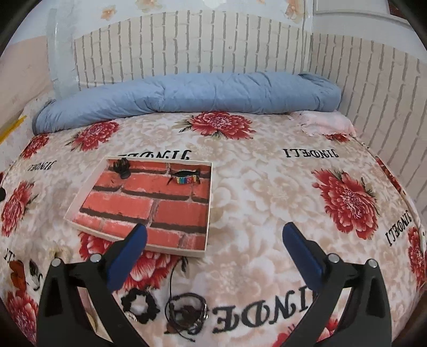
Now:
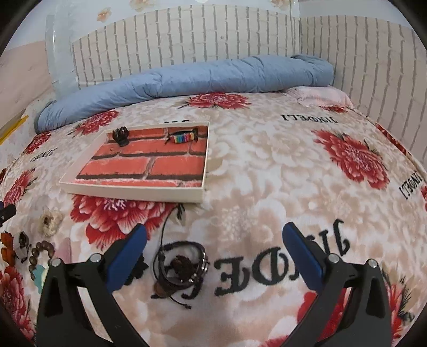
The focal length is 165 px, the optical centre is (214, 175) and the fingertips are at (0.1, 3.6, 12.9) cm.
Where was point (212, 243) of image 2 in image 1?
[211, 294]
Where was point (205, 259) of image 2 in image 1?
[206, 309]
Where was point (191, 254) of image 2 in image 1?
[195, 303]
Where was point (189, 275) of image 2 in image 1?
[193, 320]
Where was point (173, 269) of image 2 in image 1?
[180, 314]
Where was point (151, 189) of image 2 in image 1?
[158, 246]
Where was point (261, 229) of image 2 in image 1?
[252, 285]
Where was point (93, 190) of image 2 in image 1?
[100, 234]
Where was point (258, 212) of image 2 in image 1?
[251, 270]
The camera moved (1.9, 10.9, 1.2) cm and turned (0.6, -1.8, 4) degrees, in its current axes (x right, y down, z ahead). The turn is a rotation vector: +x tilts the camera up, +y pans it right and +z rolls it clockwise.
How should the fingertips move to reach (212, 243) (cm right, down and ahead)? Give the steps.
Match in image 1: (211, 294)
Lens distortion: too large to triangulate
Depth by eye ≈ 20.6 cm
Right of the camera ≈ -0.2 cm
Down from the camera ≈ 9.0 cm
Offset = (right, down, depth) − fingertips = (-0.2, 9.0, 20.6) − (0.1, 3.6, 12.9) = (-0.3, 5.4, 7.7) cm
Between the fingers? no
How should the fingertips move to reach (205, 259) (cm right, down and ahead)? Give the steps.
Match in image 1: (206, 309)
Lens distortion: too large to triangulate
Depth by eye ≈ 17.6 cm
Right of the camera ≈ -1.1 cm
Down from the camera ≈ 9.9 cm
Offset = (right, down, depth) − fingertips = (-1.1, 9.9, 17.6) − (0.1, 3.6, 12.9) = (-1.2, 6.3, 4.7) cm
Between the fingers? no
